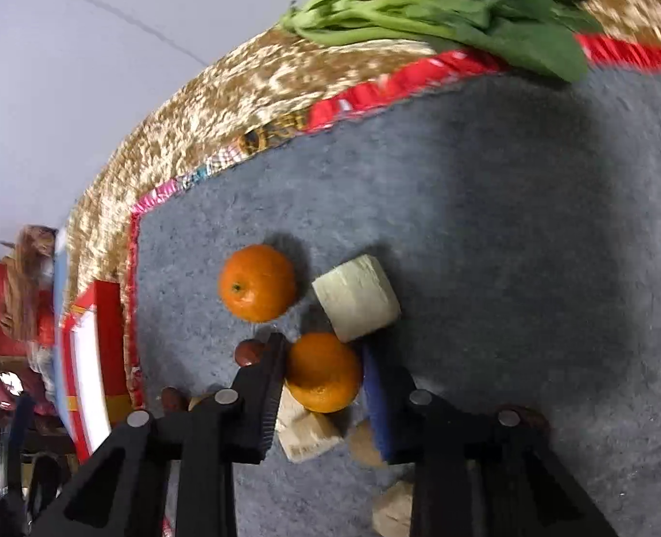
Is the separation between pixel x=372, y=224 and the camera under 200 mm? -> Yes
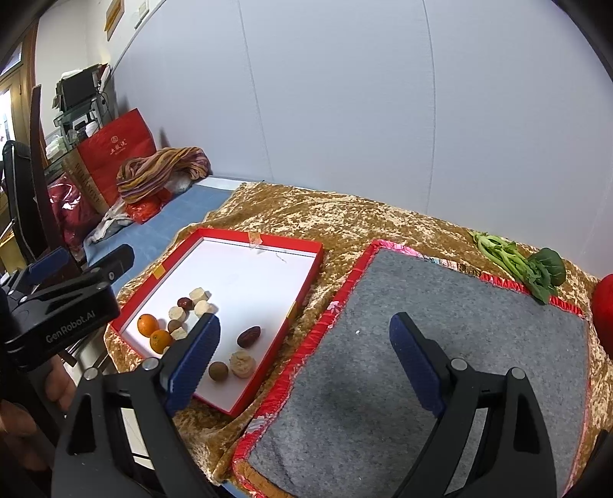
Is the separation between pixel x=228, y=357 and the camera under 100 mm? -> No
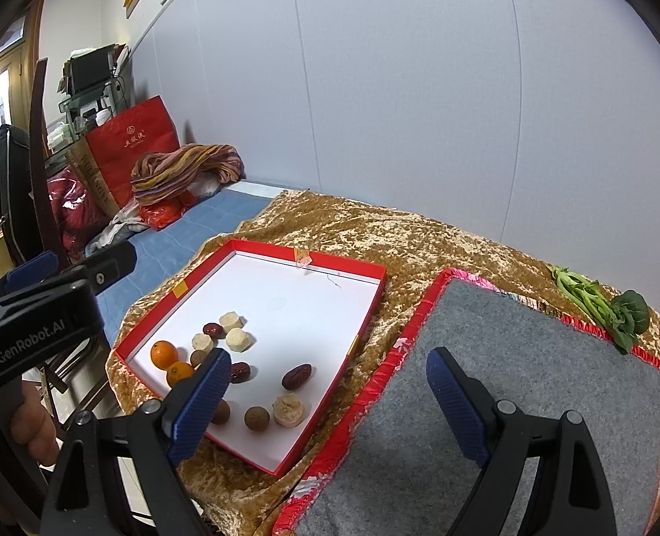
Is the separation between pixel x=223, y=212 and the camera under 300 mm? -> No
